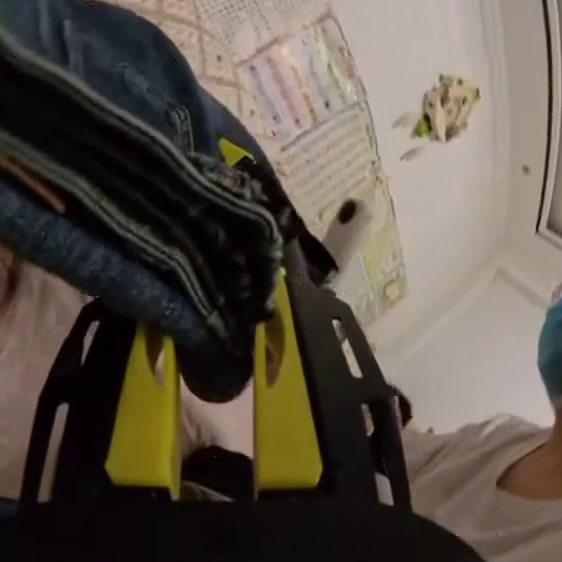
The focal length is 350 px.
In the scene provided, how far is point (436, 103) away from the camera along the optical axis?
3167 millimetres

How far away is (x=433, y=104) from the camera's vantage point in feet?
10.391

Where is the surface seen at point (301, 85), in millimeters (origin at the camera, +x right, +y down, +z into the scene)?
(219, -1640, 2717)

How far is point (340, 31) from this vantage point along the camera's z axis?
251.5cm

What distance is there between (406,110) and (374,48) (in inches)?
28.78

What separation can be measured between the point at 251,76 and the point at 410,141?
1817 millimetres

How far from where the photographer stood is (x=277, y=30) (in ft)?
7.767

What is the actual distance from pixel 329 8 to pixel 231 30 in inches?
33.54

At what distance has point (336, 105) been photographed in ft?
9.591

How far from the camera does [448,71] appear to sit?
3.020 metres

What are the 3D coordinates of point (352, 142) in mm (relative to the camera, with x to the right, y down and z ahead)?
(717, -1303, 3211)

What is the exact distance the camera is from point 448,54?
2.925m

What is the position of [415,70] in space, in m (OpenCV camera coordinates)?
(1.362, -1.978, 2.933)

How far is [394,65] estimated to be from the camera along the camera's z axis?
2.846m

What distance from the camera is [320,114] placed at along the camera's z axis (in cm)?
293.5
